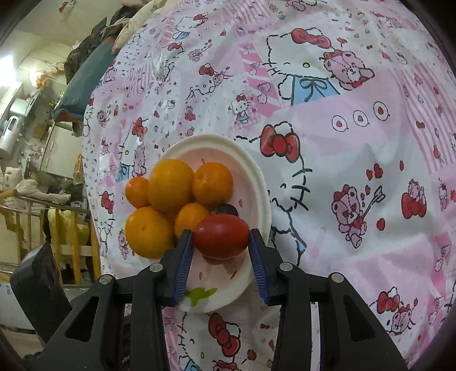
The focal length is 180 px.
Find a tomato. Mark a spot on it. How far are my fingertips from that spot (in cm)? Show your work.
Where the fingertips would meet: pixel (222, 238), depth ≈ 12.9 cm
Tomato: pixel (222, 236), depth ≈ 11.0 cm
Forward = object depth - fingertip depth = 11.0 - 12.9 = -1.9 cm
Right of the fingertips ≈ 0.0 cm
Down from the fingertips ≈ -0.7 cm
Straight-line distance = √(forward² + right² + down²) = √((-1.9)² + 0.0² + (-0.7)²) = 2.0 cm
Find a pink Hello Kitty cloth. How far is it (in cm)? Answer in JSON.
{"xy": [338, 96], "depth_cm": 11.7}
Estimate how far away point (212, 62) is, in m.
0.216
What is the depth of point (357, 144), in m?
0.104
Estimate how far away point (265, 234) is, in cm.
12.7
